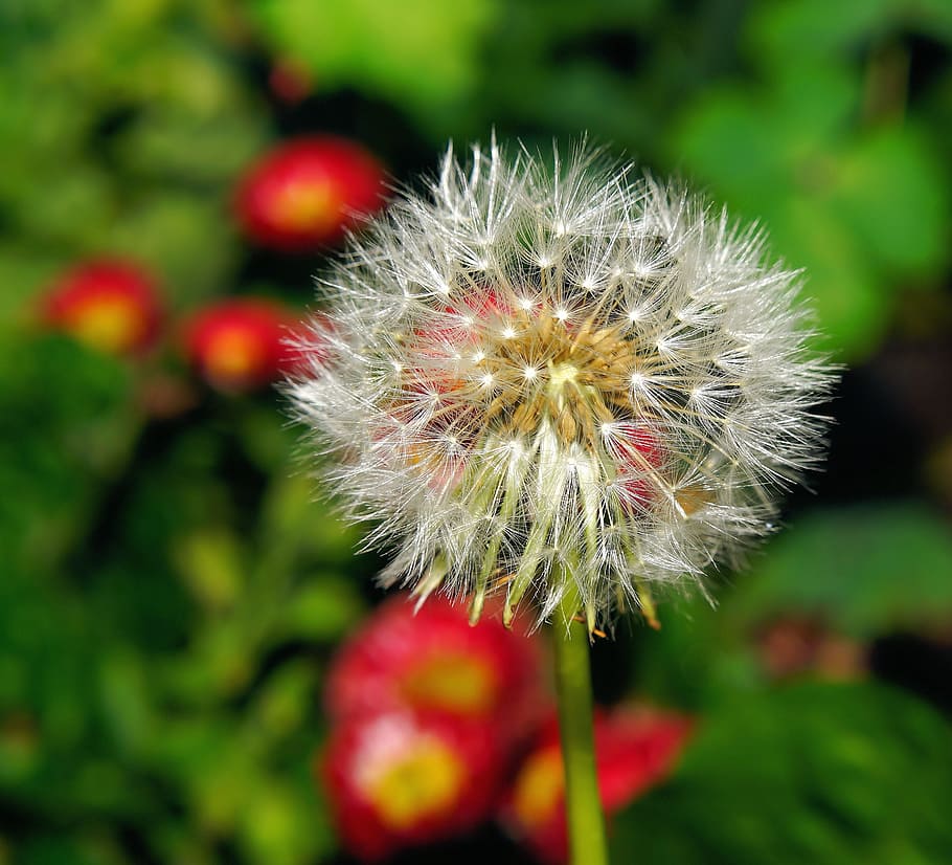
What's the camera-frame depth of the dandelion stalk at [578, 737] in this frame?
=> ~12.6 cm
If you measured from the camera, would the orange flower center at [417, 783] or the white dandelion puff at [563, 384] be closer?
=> the white dandelion puff
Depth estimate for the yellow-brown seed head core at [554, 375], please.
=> ~13.7 cm
